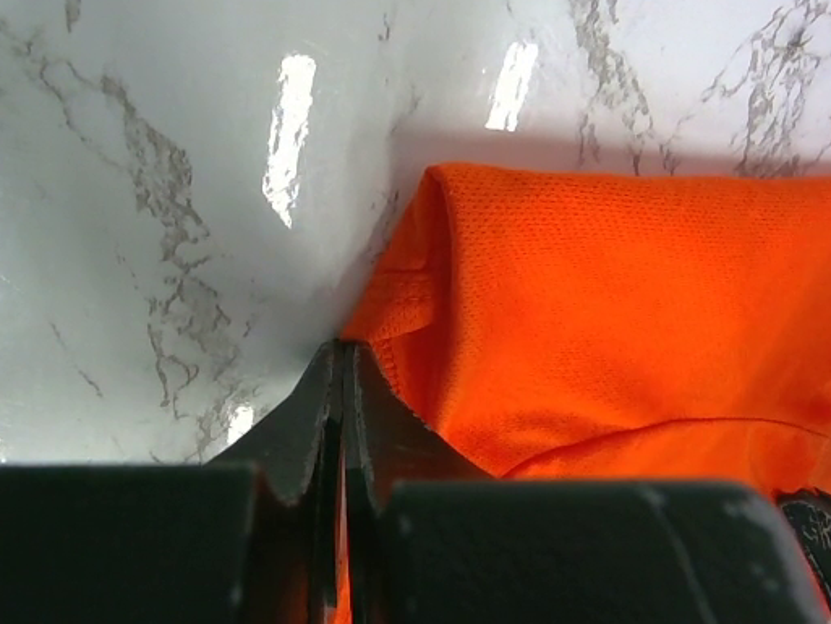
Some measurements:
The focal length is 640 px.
tool tip to the orange cloth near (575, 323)	6.2 cm
